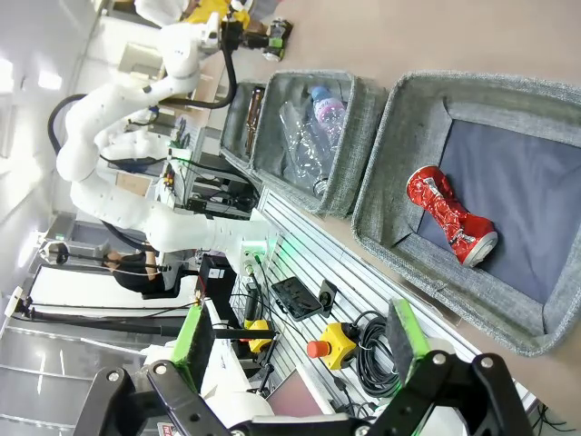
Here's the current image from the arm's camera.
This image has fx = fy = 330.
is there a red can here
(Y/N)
Y
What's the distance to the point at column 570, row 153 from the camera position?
Approximately 23.9 centimeters.
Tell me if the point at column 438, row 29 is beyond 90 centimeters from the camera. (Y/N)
N
